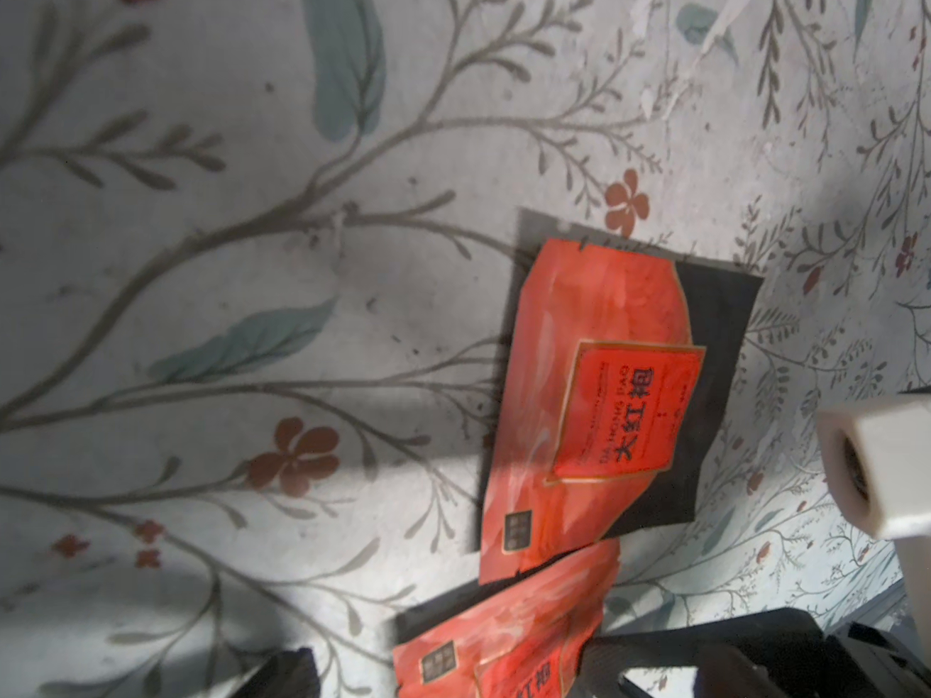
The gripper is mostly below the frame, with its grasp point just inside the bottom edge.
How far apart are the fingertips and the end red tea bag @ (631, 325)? approx 8.0 cm
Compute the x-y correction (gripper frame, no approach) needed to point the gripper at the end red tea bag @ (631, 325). 3.3 cm right, then 5.0 cm up
